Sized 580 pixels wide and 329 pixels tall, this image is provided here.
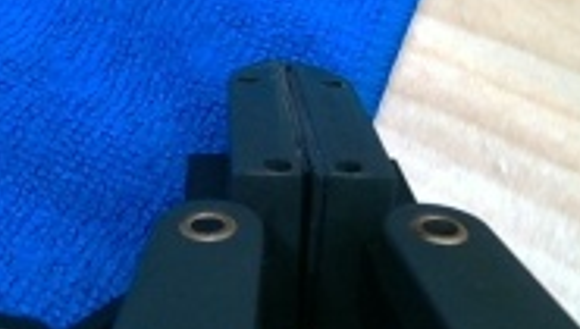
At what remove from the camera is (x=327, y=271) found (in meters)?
0.082

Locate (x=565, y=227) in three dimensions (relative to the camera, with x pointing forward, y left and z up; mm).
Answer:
(122, -47, -10)

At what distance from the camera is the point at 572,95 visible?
133mm

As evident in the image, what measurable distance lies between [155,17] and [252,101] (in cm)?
3.2

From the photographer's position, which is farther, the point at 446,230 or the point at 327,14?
the point at 327,14

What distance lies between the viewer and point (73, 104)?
100 mm

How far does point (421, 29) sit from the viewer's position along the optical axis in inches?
5.24

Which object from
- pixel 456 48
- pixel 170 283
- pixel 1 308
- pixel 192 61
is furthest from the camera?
pixel 456 48

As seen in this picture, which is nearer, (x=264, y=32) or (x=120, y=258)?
(x=120, y=258)

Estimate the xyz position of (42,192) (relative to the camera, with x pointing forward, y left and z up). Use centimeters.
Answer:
(9.5, 3.5, -0.4)

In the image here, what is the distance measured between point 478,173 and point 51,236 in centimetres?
7.2

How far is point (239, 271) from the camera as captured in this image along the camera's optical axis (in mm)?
66

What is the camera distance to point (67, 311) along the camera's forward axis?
91 millimetres

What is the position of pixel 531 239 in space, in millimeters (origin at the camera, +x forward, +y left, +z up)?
(120, -40, -12)

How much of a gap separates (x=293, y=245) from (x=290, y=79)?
0.027 metres

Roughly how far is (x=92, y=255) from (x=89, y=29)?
3.8 centimetres

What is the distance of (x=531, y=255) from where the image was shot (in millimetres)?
119

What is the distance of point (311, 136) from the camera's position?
86mm

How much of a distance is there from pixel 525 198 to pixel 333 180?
0.057 meters

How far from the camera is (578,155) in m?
0.128

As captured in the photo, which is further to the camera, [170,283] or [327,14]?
[327,14]

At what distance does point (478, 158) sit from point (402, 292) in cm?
6.1

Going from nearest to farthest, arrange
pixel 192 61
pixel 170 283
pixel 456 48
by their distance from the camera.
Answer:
1. pixel 170 283
2. pixel 192 61
3. pixel 456 48
